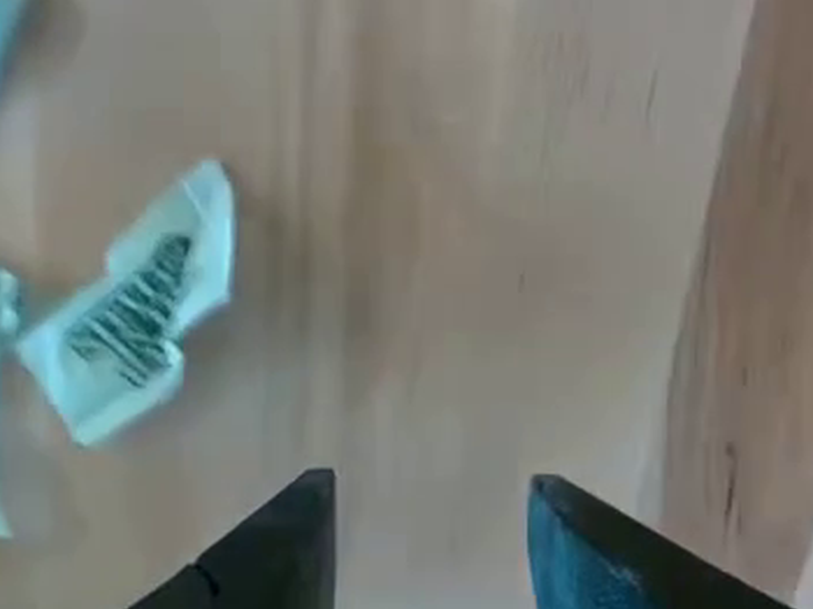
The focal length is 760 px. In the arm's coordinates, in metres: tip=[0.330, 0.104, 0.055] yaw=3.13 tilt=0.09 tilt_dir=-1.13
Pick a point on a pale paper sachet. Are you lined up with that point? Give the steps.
Pale paper sachet: at (103, 356)
Going straight down, the gripper lands at: (432, 400)
Offset right in the image ≈ -0.070 m
Offset up in the image ≈ 0.012 m
Image right, in the arm's axes = (cos(yaw), sin(yaw)) = (cos(3.13), sin(3.13)) = (-1.000, 0.012)
Image up, in the arm's axes = (-sin(yaw), cos(yaw)) = (-0.012, -1.000)
Move = offset right · image right + offset up · image up = -0.070 · (-1.000, 0.012) + 0.012 · (-0.012, -1.000) = (0.070, -0.013) m
Goal = tip + move = (0.330, 0.104) + (0.070, -0.013) = (0.400, 0.091) m
Length of the move = √(0.070² + (-0.013)²) = 0.071 m
Lined up (within 0.02 m)? 0.071 ≥ 0.02, so no
